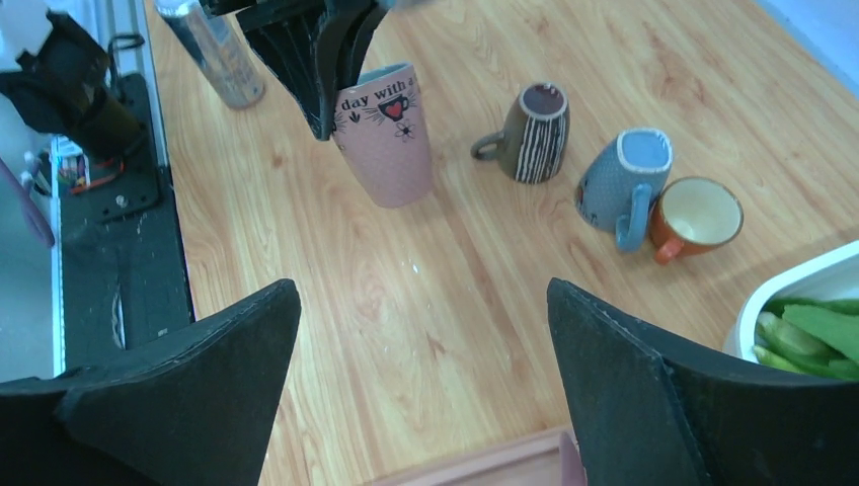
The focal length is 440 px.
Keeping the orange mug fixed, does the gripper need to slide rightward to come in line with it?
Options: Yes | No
Yes
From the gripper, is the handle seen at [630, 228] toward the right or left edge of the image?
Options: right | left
right
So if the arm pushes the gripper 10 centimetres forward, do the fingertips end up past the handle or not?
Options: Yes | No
No
